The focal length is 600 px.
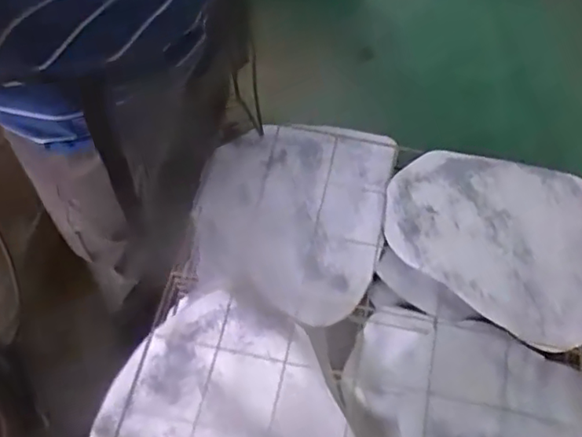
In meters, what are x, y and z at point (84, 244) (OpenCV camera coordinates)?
(-0.296, 0.037, 0.861)

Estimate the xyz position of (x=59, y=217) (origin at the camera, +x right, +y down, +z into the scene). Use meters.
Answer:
(-0.315, -0.002, 0.818)

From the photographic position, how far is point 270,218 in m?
0.966

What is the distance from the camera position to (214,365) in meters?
0.832

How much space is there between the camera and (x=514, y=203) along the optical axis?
0.944 m

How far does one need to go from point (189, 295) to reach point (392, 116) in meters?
1.744

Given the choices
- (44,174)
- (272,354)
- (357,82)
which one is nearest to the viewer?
(44,174)

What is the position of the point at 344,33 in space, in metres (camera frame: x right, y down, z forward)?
(0.226, -0.784, 2.540)

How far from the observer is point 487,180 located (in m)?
0.968

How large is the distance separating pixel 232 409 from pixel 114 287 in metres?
0.331

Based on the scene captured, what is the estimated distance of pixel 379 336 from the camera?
88.6 centimetres

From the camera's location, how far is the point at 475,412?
81.6 cm

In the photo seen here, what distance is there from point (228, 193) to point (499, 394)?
504 mm

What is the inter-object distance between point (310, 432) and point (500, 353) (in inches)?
11.50

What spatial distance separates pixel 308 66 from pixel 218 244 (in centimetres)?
184.2

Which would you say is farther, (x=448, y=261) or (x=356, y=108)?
(x=356, y=108)

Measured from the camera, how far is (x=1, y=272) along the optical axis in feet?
2.933

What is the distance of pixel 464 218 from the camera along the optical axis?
0.931 metres

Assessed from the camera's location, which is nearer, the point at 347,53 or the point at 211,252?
the point at 211,252

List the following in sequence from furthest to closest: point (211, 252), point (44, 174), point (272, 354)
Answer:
point (211, 252)
point (272, 354)
point (44, 174)

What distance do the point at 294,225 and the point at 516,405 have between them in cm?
41.2

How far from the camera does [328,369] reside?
85.4 centimetres
